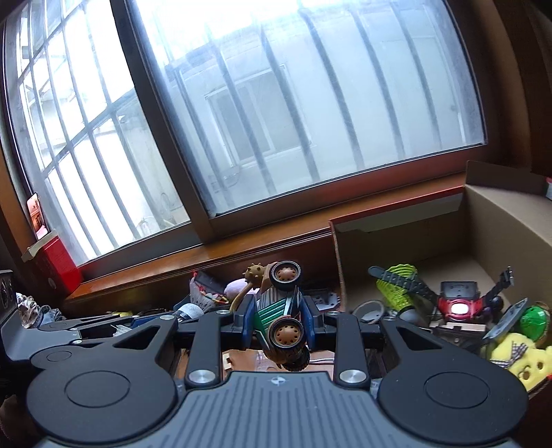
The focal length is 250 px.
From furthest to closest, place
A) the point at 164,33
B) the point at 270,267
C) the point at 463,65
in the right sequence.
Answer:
the point at 164,33
the point at 463,65
the point at 270,267

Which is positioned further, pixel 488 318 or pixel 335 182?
pixel 335 182

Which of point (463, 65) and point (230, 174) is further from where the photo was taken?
point (230, 174)

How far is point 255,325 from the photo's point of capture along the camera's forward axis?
119 mm

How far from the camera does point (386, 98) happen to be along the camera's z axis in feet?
1.691

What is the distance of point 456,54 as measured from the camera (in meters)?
0.355

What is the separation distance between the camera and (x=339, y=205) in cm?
48.9

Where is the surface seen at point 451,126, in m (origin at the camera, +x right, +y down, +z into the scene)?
(0.452, -0.299, 0.517)

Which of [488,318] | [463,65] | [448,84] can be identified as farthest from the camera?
[448,84]

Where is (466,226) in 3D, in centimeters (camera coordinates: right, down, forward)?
(31.4, -2.3, 34.7)

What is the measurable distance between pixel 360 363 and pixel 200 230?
0.527 metres

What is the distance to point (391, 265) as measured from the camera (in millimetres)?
406

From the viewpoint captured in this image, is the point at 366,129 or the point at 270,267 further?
the point at 366,129

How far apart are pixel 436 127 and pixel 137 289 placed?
83.2 centimetres

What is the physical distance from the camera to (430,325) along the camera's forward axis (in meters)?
0.268

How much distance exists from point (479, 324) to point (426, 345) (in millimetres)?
258

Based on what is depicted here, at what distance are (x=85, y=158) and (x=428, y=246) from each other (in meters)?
0.961

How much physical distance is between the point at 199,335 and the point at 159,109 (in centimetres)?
50.9

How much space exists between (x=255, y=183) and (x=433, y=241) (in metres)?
0.441

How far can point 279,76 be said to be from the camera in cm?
51.9

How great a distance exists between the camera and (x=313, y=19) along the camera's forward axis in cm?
43.8

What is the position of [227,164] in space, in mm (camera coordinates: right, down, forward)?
(-129, -190, 619)

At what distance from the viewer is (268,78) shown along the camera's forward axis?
1.712 feet
